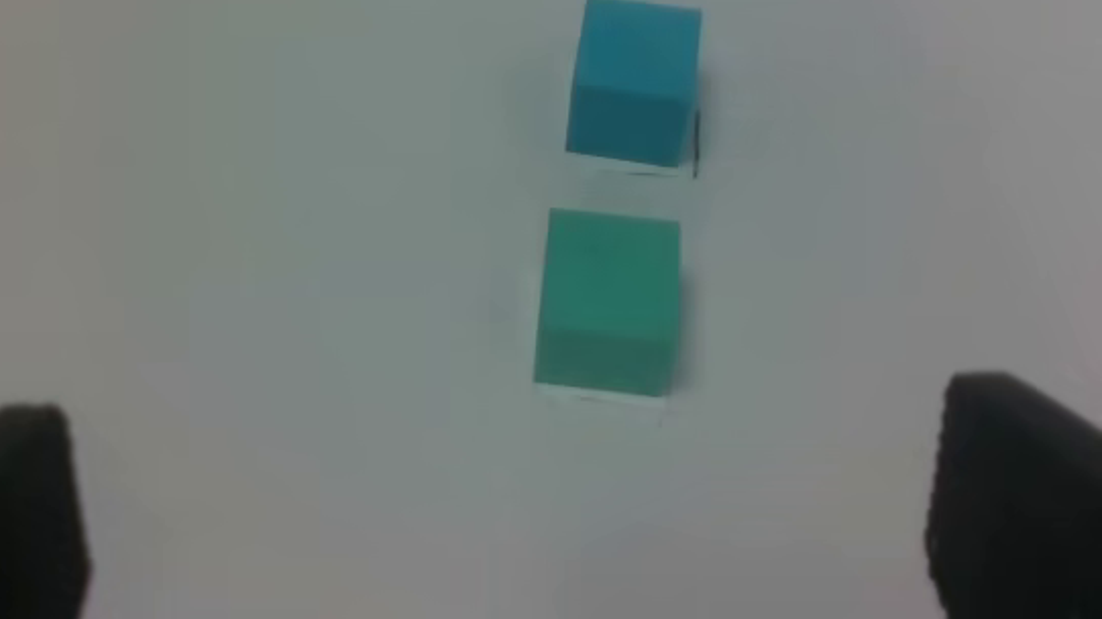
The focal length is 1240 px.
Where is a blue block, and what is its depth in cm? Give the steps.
Location: (636, 78)
Opposite edges: (626, 159), (648, 4)
Apparent span = √((648 - 626)² + (159 - 4)²) = 157 px
Physical span ≈ 5.4 cm
Distance from the camera = focal length × physical span / apparent span = 1240 × 5.4 / 157 = 42.6 cm
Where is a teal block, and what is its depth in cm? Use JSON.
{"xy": [612, 298], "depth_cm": 36.1}
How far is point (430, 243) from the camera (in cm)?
41.6
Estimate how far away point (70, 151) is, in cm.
43.9
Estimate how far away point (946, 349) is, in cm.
39.3
